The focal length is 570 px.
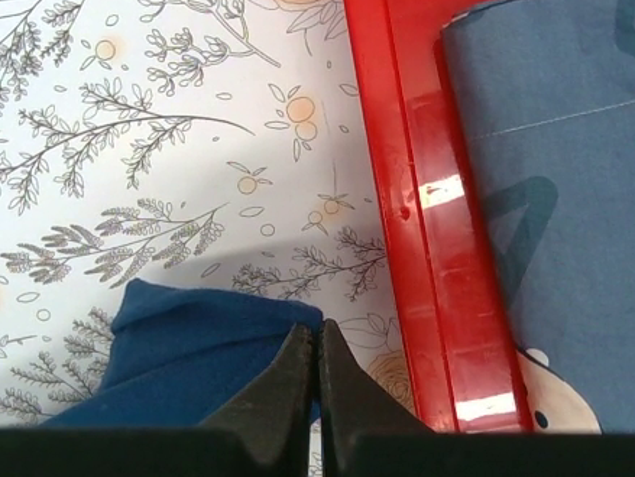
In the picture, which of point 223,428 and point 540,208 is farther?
point 540,208

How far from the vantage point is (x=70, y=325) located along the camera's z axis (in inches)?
10.72

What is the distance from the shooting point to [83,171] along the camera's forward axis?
0.267 m

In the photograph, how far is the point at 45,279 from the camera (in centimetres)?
27.1

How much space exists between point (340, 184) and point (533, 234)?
87mm

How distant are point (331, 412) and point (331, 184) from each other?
0.184m

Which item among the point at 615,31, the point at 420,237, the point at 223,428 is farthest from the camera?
the point at 615,31

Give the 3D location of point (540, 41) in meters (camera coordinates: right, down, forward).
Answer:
(0.084, -0.074, 0.215)

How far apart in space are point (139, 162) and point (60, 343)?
9.6 centimetres

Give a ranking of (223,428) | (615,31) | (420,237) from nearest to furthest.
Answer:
(223,428)
(420,237)
(615,31)

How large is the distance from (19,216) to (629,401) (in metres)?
0.283

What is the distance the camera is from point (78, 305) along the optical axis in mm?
271

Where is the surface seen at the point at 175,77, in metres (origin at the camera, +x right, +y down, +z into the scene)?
(-0.065, -0.073, 0.262)

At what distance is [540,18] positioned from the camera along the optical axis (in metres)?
0.215

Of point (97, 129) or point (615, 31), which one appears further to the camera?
point (97, 129)

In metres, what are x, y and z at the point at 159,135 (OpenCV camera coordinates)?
(-0.073, -0.048, 0.264)

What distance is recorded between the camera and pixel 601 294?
0.734 feet

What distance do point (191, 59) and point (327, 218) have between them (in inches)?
3.75

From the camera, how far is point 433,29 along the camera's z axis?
24.6 cm

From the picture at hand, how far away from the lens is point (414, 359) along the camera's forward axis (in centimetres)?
18.9

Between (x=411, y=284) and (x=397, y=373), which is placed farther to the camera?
(x=397, y=373)

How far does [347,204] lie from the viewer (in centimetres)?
26.3

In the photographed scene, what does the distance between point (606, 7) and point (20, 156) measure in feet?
0.856
